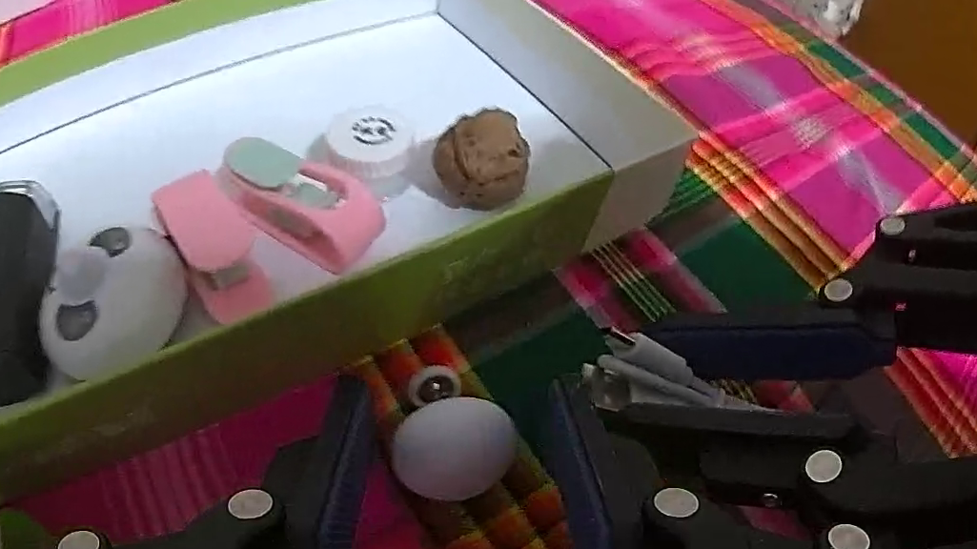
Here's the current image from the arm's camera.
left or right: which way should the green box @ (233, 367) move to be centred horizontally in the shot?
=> right
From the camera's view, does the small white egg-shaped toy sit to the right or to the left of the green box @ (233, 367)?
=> right
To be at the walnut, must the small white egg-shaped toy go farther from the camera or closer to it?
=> farther
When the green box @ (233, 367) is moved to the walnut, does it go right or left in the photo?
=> right
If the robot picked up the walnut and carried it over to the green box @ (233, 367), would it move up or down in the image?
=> down
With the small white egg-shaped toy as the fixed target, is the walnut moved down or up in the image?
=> down
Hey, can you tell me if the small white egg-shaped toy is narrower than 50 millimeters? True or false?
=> true
